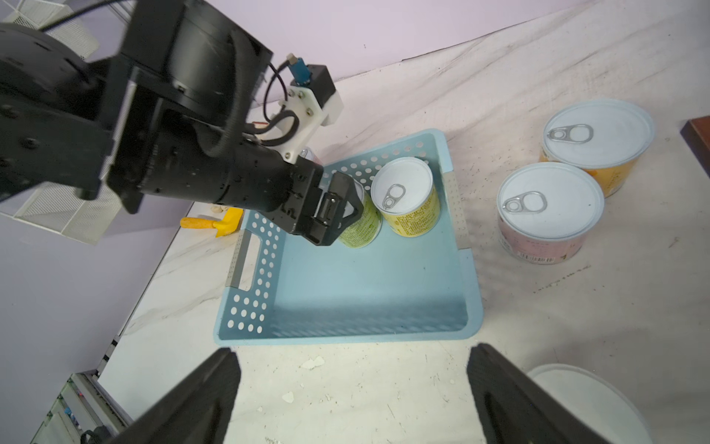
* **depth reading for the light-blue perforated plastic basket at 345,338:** 22.2 centimeters
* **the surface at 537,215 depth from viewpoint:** 22.1 centimeters
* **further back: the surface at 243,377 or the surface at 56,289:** the surface at 56,289
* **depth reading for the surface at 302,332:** 33.9 centimeters
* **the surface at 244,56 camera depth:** 14.4 centimeters
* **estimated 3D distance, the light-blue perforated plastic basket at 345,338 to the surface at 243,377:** 22.5 centimeters
